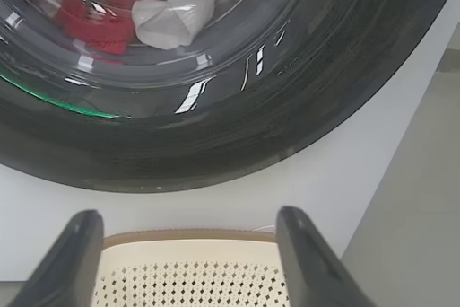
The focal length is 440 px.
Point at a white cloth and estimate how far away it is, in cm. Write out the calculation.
Location: (170, 19)
Opposite edges: (135, 27), (214, 2)
Span in the image = sqrt((214 - 135)^2 + (27 - 2)^2) = 83 px
Real span: about 8.8 cm
Distance from the camera = focal length * real span / span in the image = 440 * 8.8 / 83 = 46.7 cm
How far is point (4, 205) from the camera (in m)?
0.501
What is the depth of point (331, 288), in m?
0.079
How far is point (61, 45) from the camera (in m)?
0.428
